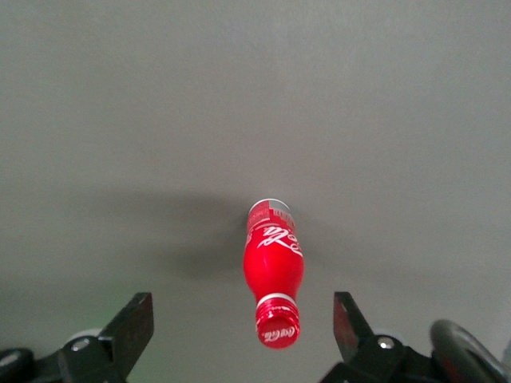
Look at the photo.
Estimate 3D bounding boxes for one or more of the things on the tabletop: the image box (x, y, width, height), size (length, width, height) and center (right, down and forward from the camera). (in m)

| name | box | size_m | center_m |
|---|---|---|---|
| red coca-cola bottle | [244, 199, 60, 150] | [0.043, 0.037, 0.190] | [0.012, 0.044, 0.267] |

